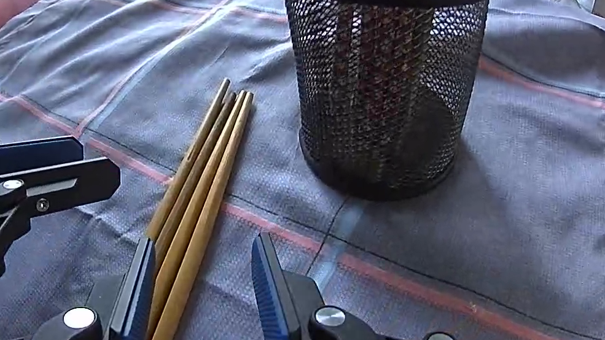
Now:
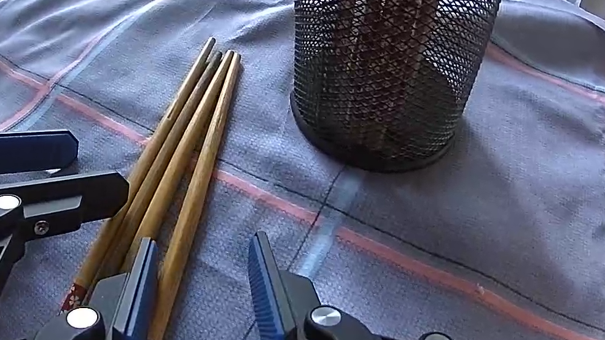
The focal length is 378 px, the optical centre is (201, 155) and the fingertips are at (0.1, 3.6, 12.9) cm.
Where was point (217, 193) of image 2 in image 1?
[232, 227]
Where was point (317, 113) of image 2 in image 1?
[320, 151]
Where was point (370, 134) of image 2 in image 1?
[371, 167]
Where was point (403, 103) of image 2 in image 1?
[400, 137]
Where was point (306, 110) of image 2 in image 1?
[311, 147]
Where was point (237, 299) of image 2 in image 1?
[250, 321]
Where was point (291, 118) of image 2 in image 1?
[299, 153]
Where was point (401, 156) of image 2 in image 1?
[399, 186]
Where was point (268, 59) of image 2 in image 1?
[278, 96]
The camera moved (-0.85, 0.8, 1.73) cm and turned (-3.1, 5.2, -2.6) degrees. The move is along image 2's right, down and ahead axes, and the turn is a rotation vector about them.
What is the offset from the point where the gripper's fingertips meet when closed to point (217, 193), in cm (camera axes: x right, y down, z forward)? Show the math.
Same point in image 1: (232, 227)
Lens distortion: small
Corrected for the turn = (232, 227) rotated by (3.1, -5.2, 2.6) degrees = (195, 206)
Disparity in x = 195 - 217 = -22 px
Pixels from centre = 195 - 201 = -6 px
Depth = (focal length × move right - pixels from centre × move ahead) / disparity = (378 × (-0.85) - (-6) × 1.73) / (-22) = (-321.3 - (-10.38)) / (-22) = -310.92 / (-22) = 14.1 cm
Right of the camera = (x - centre x) × depth / focal length = (217 - 201) × 14.1 / 378 = 0.6 cm
Down from the camera = (y - centre y) × depth / focal length = (193 - 155) × 14.1 / 378 = 1.4 cm
Offset = (right, down, depth) - fingertips = (0.6, 1.4, 14.1) - (0.1, 3.6, 12.9) = (0.5, -2.2, 1.2) cm
Would closing now pinch that exact spot? no
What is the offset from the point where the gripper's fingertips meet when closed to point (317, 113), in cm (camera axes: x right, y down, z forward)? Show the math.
Same point in image 1: (320, 151)
Lens distortion: small
Corrected for the turn = (320, 151) rotated by (3.1, -5.2, 2.6) degrees = (284, 135)
Disparity in x = 284 - 317 = -33 px
Pixels from centre = 284 - 201 = 83 px
Depth = (focal length × move right - pixels from centre × move ahead) / disparity = (378 × (-0.85) - 83 × 1.73) / (-33) = (-321.3 - 143.59) / (-33) = -464.89 / (-33) = 14.1 cm
Right of the camera ≈ 4.5 cm
Down from the camera ≈ -1.6 cm
Offset = (right, down, depth) - fingertips = (4.5, -1.6, 14.1) - (0.1, 3.6, 12.9) = (4.4, -5.2, 1.2) cm
Would closing now pinch that exact spot? no
